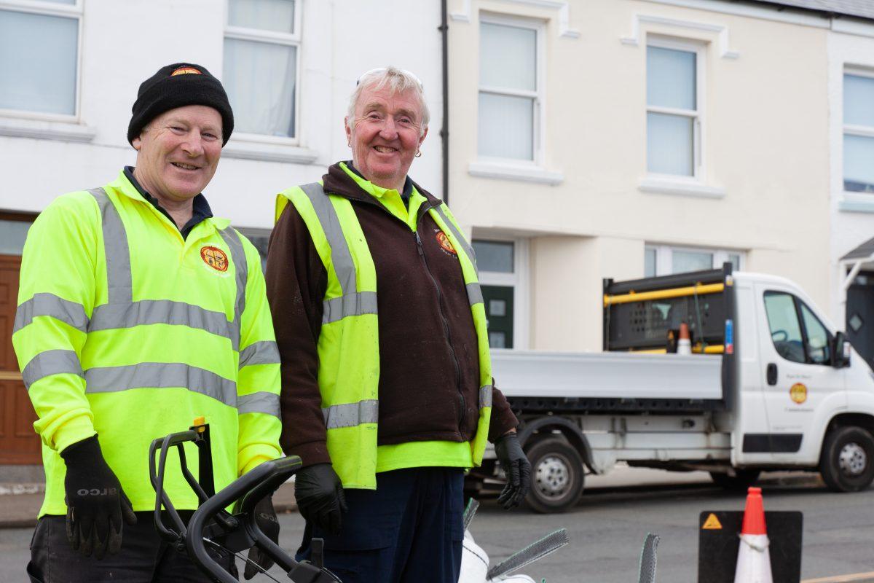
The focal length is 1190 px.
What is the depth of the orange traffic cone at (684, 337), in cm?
1164.8
